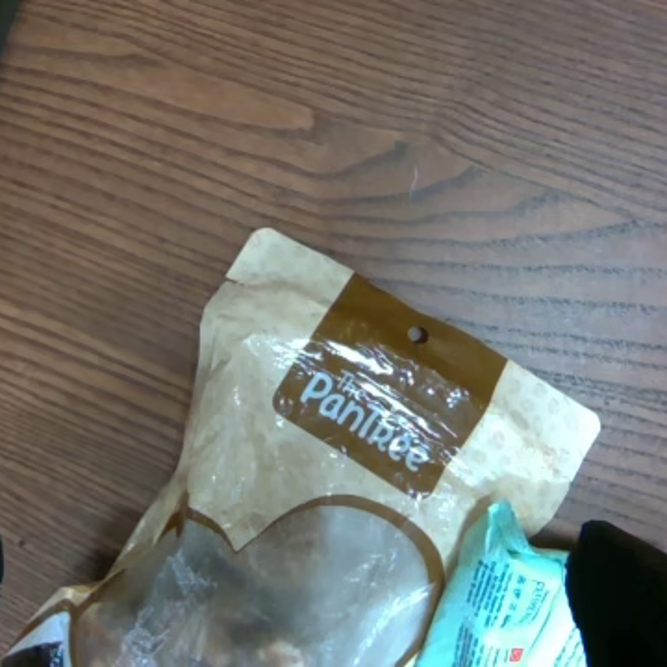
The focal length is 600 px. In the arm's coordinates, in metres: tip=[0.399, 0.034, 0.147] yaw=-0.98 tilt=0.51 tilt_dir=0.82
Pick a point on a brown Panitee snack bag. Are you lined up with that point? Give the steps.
Brown Panitee snack bag: at (369, 427)
Spot straight below the gripper: (320, 440)
Gap right in the image ≈ 0.018 m
Gap up in the image ≈ 0.005 m
Image right, in the arm's axes = (cos(yaw), sin(yaw)) = (cos(-0.98), sin(-0.98)) = (0.557, -0.830)
Image up, in the arm's axes = (-sin(yaw), cos(yaw)) = (0.830, 0.557)
Move = gap right * image right + gap up * image up = 0.018 * (0.557, -0.830) + 0.005 * (0.830, 0.557) = (0.014, -0.012) m
Goal = tip + move = (0.399, 0.034) + (0.014, -0.012) = (0.413, 0.022) m
Length of the move = sqrt(0.014^2 + (-0.012)^2) = 0.018 m
Lined up (within 0.02 m)? 0.018 < 0.02, so yes
